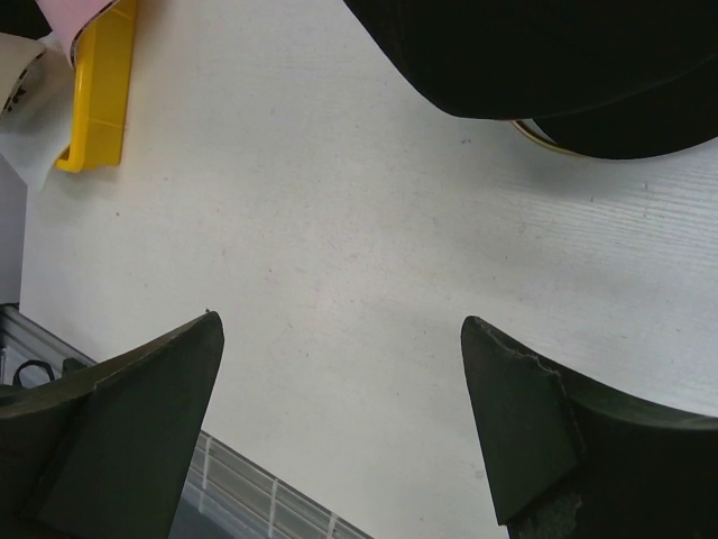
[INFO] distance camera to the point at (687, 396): 10 inches
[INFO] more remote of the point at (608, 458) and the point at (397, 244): The point at (397, 244)
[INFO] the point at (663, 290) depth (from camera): 10 inches
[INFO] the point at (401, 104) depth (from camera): 14 inches
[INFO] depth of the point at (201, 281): 19 inches
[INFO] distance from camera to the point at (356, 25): 15 inches
